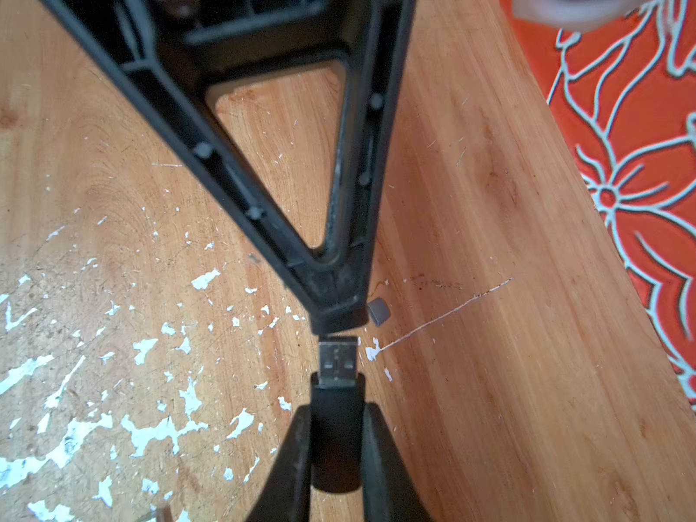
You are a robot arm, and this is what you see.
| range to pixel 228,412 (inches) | 8 |
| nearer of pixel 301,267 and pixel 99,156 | pixel 301,267 |
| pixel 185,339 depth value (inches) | 8 |
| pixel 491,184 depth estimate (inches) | 14 |
